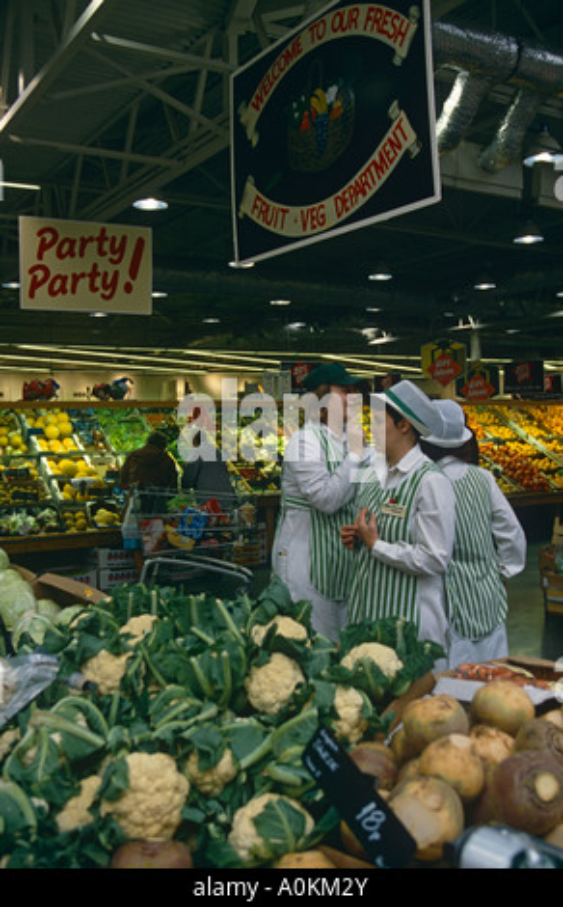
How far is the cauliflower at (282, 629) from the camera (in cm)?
210.0
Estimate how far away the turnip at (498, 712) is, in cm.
185.2
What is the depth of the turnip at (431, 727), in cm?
174.3
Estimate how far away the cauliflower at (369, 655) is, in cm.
208.4
